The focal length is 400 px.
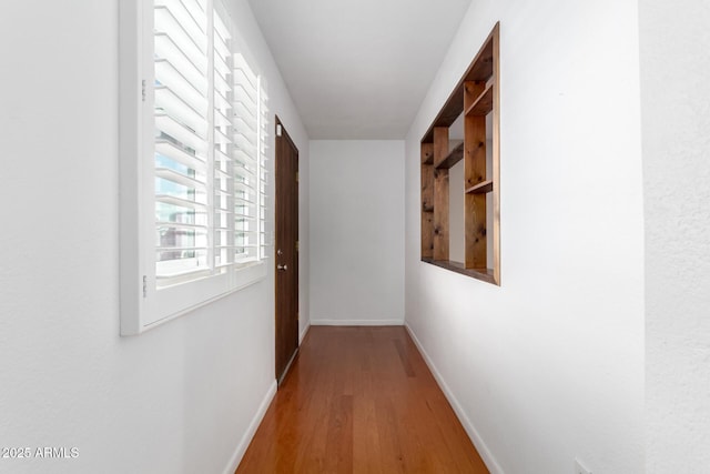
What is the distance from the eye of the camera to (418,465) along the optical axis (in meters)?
2.05

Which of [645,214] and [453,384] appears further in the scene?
[453,384]

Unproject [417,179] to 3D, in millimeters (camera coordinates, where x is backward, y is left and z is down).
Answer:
(-4484, -699, -644)

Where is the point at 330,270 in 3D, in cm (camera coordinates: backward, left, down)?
(-545, 34, 45)

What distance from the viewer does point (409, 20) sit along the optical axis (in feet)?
8.21

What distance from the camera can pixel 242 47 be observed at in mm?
2084

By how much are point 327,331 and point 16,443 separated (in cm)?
443

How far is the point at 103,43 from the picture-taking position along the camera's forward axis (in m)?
0.97

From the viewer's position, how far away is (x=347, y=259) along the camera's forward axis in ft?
17.9

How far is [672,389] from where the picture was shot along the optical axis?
1.77 feet

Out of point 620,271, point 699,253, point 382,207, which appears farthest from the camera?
point 382,207

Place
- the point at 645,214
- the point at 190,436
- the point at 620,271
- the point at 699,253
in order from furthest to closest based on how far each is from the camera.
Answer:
1. the point at 190,436
2. the point at 620,271
3. the point at 645,214
4. the point at 699,253

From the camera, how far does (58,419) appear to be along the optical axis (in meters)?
0.82

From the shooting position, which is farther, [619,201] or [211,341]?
[211,341]

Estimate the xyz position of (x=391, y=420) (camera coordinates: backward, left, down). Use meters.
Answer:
(-2.56, -0.23, 1.17)

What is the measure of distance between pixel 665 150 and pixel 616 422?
0.85 m

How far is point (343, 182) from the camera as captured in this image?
543 cm

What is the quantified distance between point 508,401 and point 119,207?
1.71 meters

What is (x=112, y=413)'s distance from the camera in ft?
3.28

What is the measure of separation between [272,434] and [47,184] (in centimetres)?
204

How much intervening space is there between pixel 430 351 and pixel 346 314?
202 centimetres

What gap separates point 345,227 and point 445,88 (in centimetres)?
273

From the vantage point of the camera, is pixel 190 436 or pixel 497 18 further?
pixel 497 18
